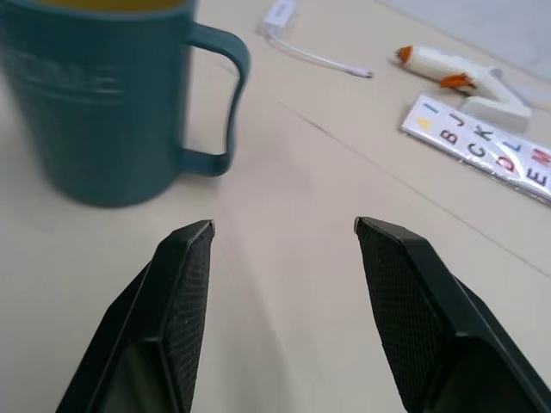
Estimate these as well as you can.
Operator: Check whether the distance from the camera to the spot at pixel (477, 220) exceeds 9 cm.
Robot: Yes
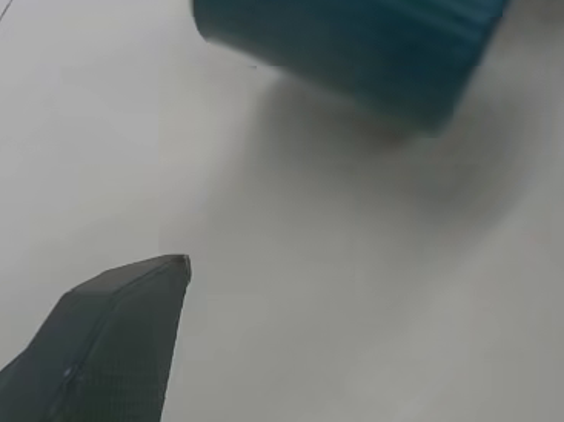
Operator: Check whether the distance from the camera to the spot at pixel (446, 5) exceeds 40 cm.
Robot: No
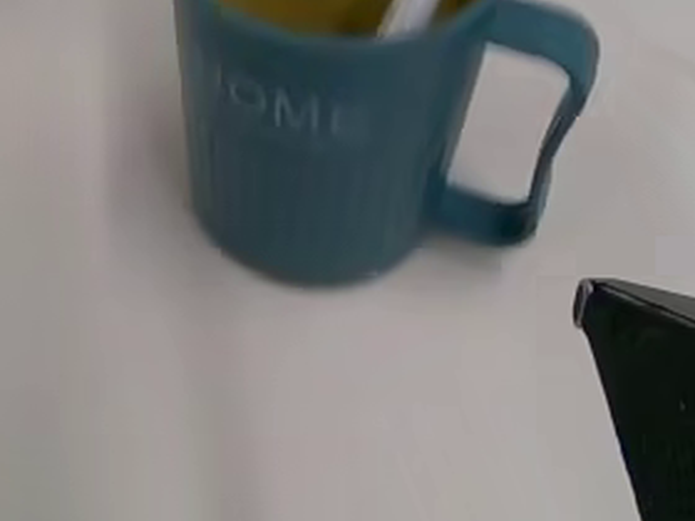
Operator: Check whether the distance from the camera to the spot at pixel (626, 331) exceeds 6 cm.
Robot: Yes
